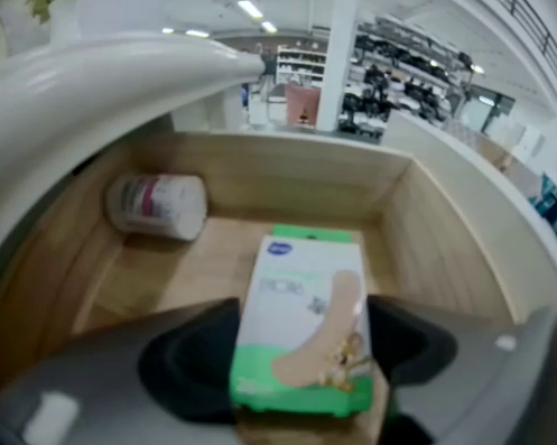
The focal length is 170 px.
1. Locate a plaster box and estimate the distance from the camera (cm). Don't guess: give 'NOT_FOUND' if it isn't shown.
302,321, 8.3 centimetres
